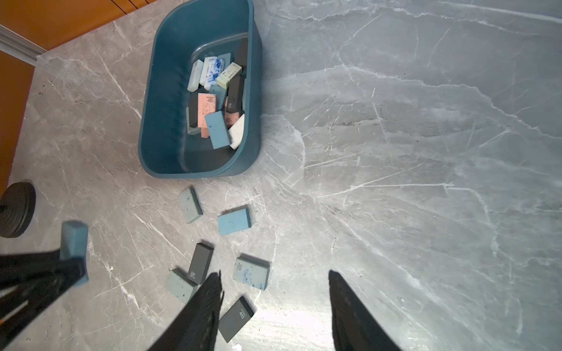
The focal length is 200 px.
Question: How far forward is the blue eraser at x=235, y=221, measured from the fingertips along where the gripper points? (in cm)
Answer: Estimated 14.6 cm.

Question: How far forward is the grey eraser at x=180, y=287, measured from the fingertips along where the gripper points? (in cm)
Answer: Estimated 11.4 cm.

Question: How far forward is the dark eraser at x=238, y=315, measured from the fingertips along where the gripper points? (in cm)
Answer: Estimated 8.0 cm.

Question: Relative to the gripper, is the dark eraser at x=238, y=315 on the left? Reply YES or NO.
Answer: YES

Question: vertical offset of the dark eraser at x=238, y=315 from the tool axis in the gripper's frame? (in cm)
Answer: The TCP, moving up or down in the tool frame to center on the dark eraser at x=238, y=315, needs to go 16.7 cm down.

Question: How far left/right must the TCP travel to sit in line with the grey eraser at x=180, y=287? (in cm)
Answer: 13.2 cm to the left, more or less.

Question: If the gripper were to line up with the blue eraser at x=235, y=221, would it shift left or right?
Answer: Going by the photo, left.

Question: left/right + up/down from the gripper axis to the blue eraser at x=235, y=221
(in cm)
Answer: It's 5.5 cm to the left and 8.6 cm down in the gripper's frame.

